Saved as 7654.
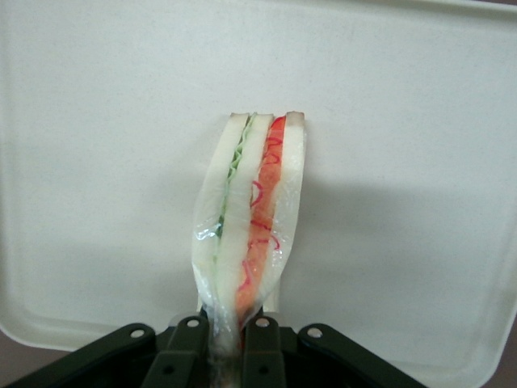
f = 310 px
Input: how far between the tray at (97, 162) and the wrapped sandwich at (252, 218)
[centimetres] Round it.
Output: The distance is about 14 cm.
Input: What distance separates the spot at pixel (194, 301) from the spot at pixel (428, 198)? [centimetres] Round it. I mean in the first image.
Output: It's about 18 cm.
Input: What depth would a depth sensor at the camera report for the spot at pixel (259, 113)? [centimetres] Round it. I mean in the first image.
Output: Looks like 20 cm.
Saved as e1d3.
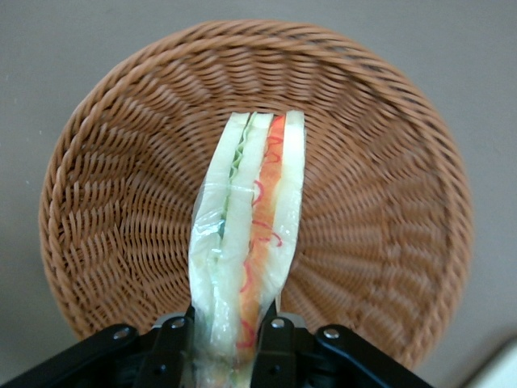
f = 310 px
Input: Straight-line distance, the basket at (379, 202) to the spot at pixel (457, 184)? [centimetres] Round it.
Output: About 6 cm apart.
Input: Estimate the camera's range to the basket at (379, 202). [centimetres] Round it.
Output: Roughly 25 cm from the viewpoint.
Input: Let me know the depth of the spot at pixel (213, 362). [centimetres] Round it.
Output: Close to 13 cm.
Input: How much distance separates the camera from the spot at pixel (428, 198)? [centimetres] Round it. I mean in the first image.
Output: Roughly 21 cm from the viewpoint.
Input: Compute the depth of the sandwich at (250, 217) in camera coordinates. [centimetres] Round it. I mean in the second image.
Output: Roughly 15 cm from the viewpoint.
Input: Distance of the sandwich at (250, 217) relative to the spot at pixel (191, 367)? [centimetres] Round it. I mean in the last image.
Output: The distance is about 7 cm.
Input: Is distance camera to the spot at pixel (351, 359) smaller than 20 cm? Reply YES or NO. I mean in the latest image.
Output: YES
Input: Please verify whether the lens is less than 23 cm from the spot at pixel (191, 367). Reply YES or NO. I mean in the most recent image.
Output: YES
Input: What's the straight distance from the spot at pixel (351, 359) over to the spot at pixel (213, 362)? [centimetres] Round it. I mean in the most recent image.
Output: Just about 6 cm.
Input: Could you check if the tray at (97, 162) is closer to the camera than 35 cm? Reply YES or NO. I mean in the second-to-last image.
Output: YES
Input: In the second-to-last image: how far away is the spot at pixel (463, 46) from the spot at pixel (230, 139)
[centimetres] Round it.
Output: Looks like 15 cm.
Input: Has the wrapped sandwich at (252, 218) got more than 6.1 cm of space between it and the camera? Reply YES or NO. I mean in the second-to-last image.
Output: YES
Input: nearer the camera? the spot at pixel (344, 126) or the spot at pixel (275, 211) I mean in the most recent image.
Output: That's the spot at pixel (275, 211).
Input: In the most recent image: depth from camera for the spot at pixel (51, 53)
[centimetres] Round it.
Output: I'd estimate 24 cm.
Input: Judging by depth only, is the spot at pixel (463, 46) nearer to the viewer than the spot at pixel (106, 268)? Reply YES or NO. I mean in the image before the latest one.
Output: YES
